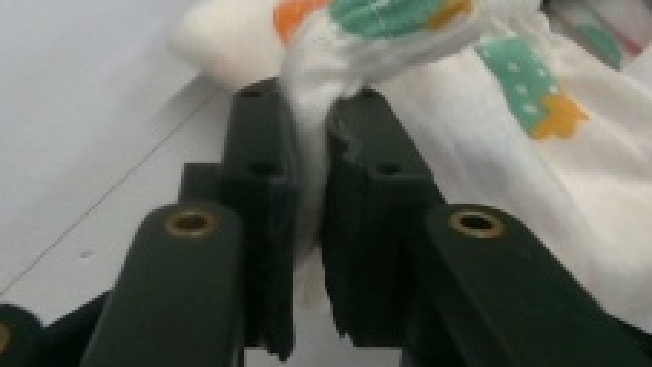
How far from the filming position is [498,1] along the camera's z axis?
0.144 meters

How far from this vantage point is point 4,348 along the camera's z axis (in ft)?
0.196

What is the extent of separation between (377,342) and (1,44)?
155mm

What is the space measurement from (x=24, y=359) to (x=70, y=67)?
0.484 ft

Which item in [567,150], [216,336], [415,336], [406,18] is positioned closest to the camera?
[216,336]

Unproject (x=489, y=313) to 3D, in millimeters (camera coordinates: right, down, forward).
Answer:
(17, 14, 67)

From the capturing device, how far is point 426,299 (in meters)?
0.082

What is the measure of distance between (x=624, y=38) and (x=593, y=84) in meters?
0.046

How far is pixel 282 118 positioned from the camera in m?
0.106

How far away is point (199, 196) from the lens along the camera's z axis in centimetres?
9.2

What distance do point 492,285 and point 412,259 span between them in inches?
0.63

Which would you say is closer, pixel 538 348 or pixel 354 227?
pixel 538 348

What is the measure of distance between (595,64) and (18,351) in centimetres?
13.5

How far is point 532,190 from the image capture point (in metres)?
0.126

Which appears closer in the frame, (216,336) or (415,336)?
(216,336)

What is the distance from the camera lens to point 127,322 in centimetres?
6.2

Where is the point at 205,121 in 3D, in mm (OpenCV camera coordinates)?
(-37, -19, 190)

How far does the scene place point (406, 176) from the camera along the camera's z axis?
0.088 metres

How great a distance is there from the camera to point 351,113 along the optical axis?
0.354 feet

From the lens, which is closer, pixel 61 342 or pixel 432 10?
pixel 61 342

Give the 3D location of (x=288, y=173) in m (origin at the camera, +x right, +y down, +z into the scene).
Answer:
(-0.006, -0.001, 0.091)

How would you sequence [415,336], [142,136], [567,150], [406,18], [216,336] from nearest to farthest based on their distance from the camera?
1. [216,336]
2. [415,336]
3. [406,18]
4. [567,150]
5. [142,136]

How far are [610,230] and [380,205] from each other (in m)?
0.070
